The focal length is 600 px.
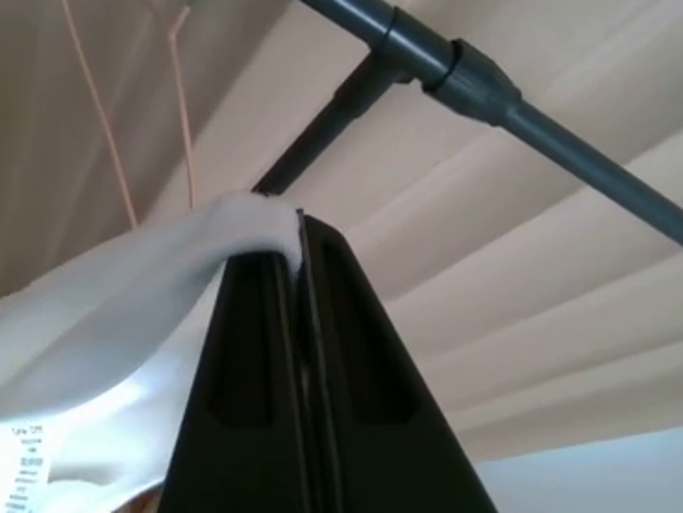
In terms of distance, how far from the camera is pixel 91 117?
2.302 feet

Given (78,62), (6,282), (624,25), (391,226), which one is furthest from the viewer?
(6,282)

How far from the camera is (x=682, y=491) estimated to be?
1.092m

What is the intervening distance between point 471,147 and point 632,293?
0.364 metres

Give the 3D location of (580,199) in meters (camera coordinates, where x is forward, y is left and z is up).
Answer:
(0.689, -0.250, 0.061)

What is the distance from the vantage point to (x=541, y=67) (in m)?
0.558

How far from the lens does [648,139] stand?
0.623m

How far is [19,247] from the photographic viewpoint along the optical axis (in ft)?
3.131

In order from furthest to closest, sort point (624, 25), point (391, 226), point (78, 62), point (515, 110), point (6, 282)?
point (6, 282) > point (391, 226) > point (78, 62) > point (624, 25) > point (515, 110)

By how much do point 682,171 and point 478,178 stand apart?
19.0 centimetres

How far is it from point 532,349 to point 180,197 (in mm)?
608

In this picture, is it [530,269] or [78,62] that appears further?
[530,269]

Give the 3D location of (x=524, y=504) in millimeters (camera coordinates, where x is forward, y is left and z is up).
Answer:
(1313, -373, -515)

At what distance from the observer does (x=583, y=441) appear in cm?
125.0

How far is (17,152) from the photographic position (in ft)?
2.488

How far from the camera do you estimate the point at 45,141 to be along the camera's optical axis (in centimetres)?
73.3

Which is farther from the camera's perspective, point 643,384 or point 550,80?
point 643,384

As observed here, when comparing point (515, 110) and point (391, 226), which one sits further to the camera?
point (391, 226)

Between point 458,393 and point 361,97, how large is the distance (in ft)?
3.145

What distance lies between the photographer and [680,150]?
0.627 metres

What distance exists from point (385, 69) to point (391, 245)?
20.57 inches

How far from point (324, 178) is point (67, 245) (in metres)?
0.497

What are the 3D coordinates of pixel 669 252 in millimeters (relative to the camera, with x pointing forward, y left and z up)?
(772, -379, 4)
